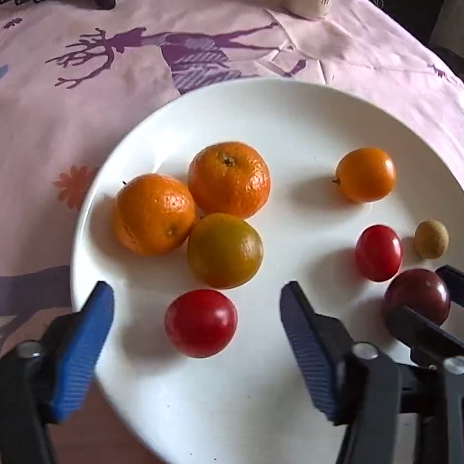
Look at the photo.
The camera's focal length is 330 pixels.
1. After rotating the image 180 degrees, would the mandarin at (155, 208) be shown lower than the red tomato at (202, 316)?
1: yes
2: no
1
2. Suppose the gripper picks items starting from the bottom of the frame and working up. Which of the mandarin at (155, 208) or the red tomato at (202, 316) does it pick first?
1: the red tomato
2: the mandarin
1
